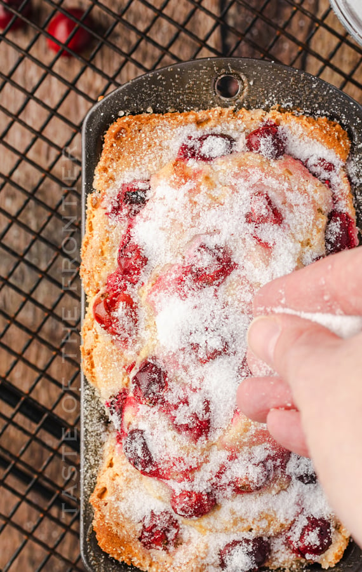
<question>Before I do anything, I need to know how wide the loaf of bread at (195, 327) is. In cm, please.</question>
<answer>7.6 cm</answer>
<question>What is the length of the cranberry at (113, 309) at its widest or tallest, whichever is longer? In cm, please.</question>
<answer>1.9 cm</answer>
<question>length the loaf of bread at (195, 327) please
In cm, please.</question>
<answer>12.3 cm</answer>
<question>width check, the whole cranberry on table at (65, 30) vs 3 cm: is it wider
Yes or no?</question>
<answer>no</answer>
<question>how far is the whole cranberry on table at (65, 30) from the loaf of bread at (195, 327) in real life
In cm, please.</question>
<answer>14.1 cm</answer>
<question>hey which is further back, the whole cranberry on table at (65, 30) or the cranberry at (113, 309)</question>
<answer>the whole cranberry on table</answer>
